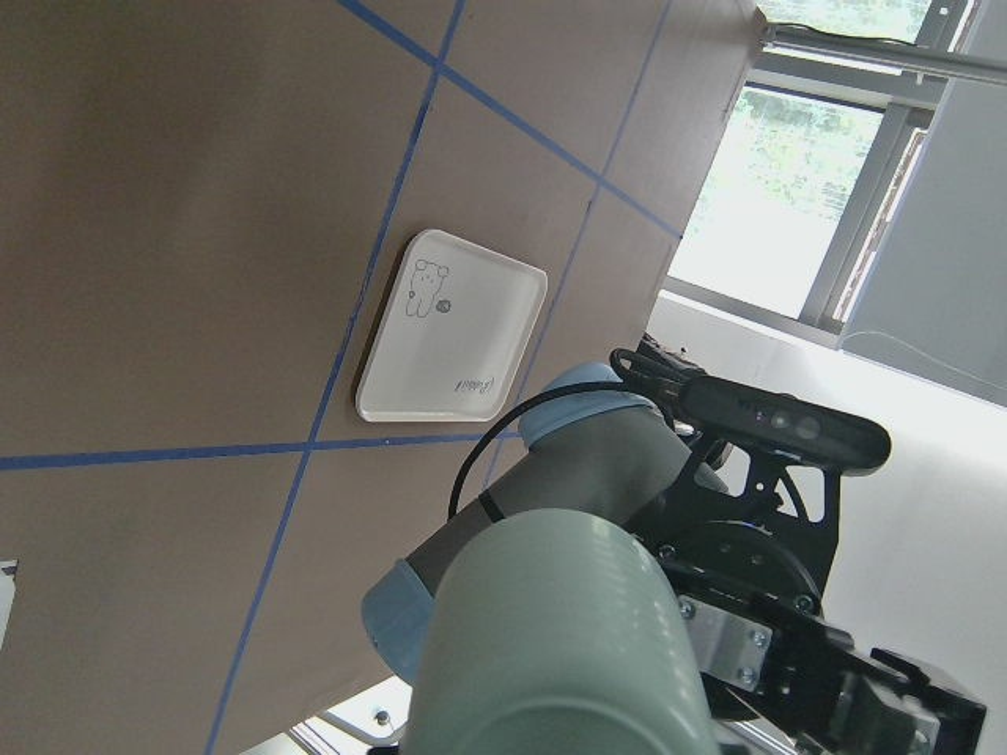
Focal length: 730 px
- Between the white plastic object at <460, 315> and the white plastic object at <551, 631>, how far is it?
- 29.5 inches
